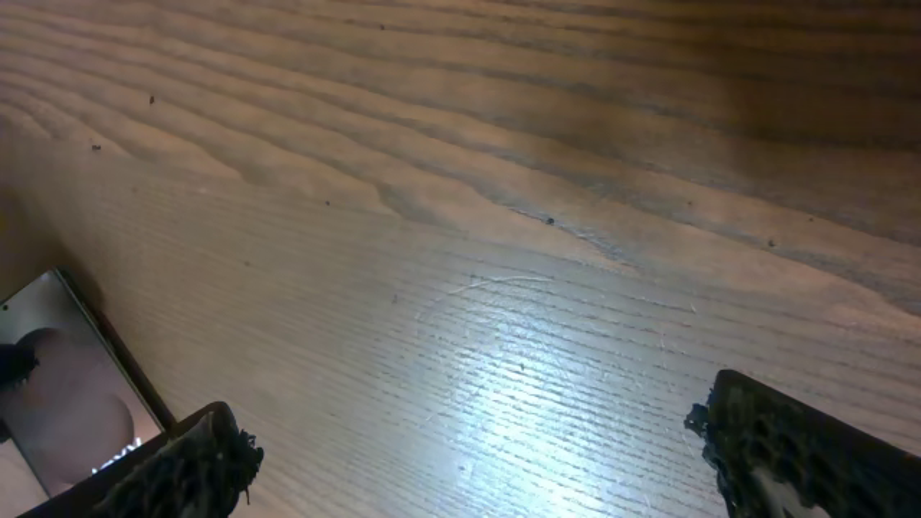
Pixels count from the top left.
How far do I shift left or right to line up with the phone? Tell me briefly.
9.5 inches left or so.

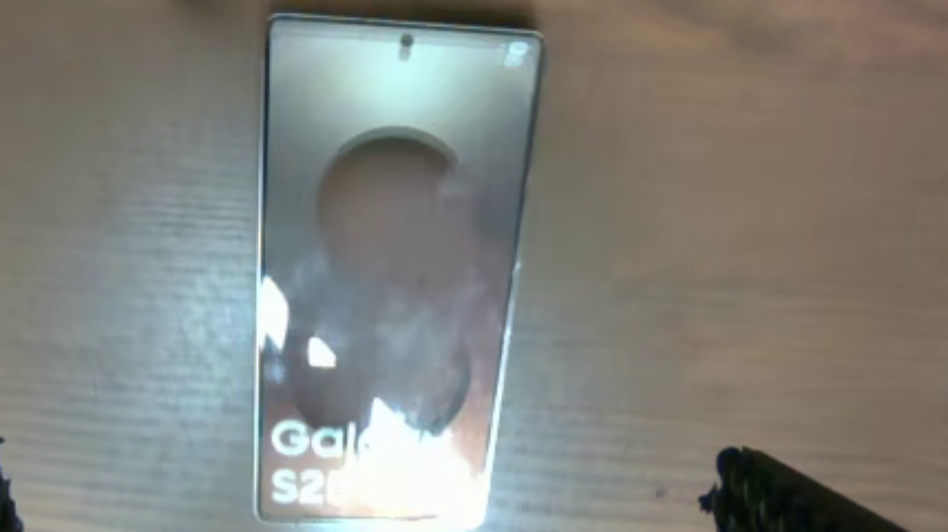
How far do I shift left or right to line up with the phone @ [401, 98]? Tell me briefly.
0.3 inches right or so.

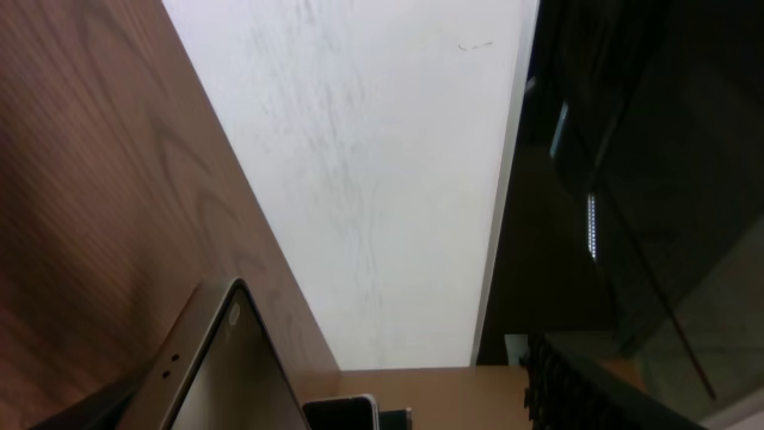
How far do I shift left or right to line up with the phone @ [343, 412]? Tell me briefly.
0.8 inches left or so.

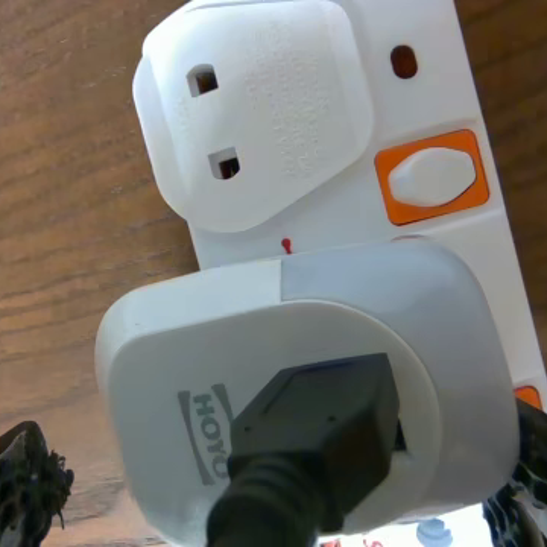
How far do I shift left or right to line up with the plug @ [252, 93]? Tell me briefly.
0.1 inches right or so.

